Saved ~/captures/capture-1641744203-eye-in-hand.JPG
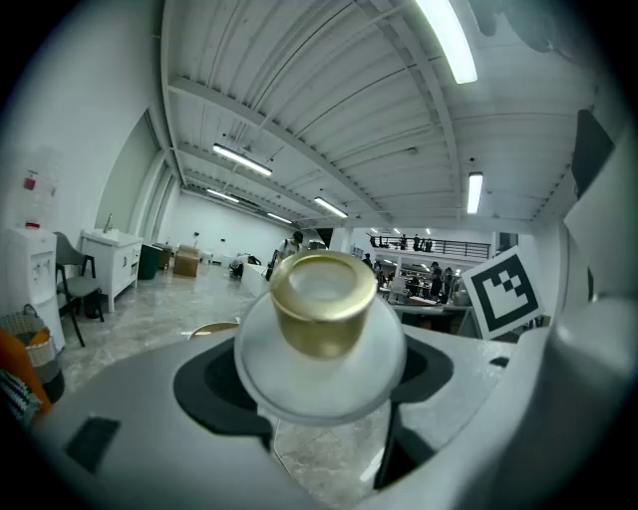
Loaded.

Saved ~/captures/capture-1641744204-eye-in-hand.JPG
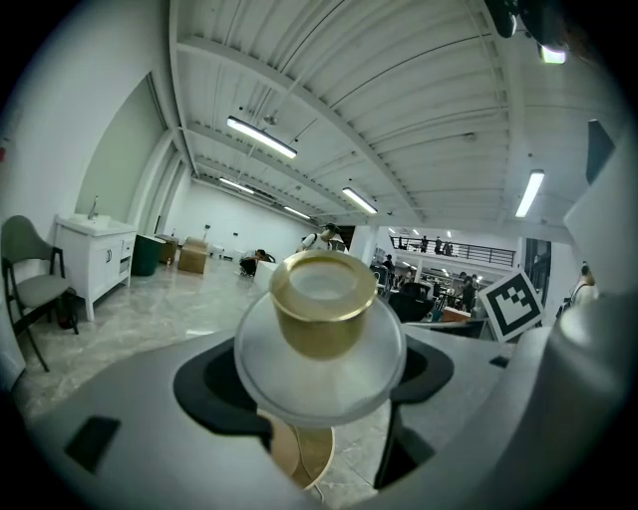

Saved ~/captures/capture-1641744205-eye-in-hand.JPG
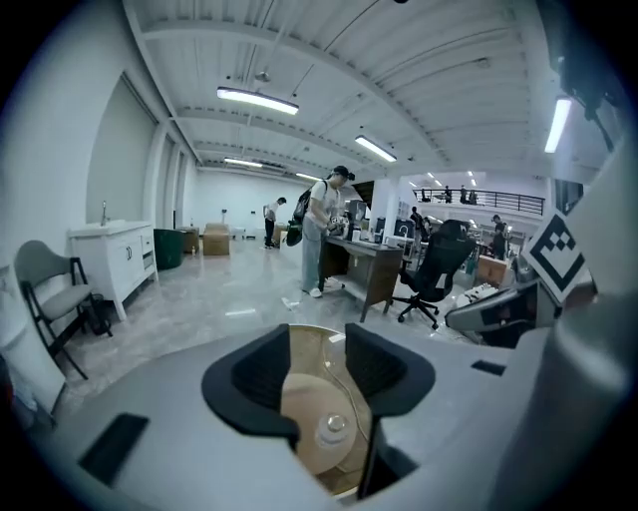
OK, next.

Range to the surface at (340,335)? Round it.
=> The distance from the camera to the surface at (340,335) comes out to 0.6 metres.
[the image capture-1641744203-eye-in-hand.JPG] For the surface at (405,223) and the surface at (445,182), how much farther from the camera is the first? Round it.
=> Subtracting the depth of the surface at (445,182) from that of the surface at (405,223) gives 2.1 metres.
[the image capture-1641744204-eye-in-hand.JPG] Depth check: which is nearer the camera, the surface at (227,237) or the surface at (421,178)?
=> Of the two, the surface at (227,237) and the surface at (421,178), the one nearest the camera is the surface at (421,178).
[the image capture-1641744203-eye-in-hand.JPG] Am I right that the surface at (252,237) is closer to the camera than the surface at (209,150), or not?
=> Nope.
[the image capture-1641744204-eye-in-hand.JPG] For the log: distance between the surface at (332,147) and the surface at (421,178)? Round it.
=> Straight-line distance, the surface at (332,147) to the surface at (421,178): 1.7 metres.
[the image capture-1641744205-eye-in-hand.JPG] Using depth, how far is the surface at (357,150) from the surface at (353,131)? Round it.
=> As the crow flies, the surface at (357,150) to the surface at (353,131) is 0.9 metres.
